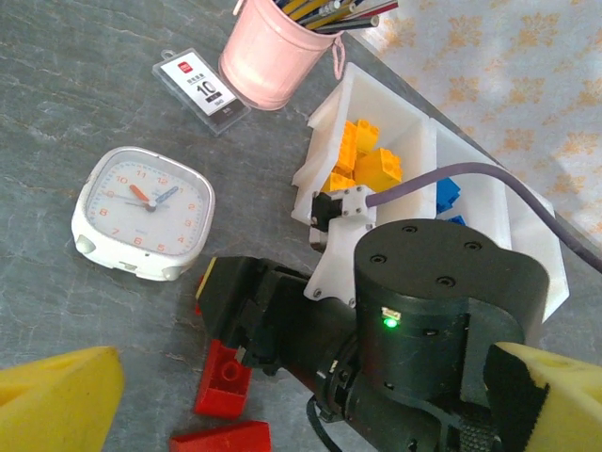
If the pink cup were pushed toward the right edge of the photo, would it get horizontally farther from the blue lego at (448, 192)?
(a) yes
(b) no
b
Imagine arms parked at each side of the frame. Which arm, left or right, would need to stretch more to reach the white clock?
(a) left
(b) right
b
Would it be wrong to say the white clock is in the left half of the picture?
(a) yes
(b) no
b
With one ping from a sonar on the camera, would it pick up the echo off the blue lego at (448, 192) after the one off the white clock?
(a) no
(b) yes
b
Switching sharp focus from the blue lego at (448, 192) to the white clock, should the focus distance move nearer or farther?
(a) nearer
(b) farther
a
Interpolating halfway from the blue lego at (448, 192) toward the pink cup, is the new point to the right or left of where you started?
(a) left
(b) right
a
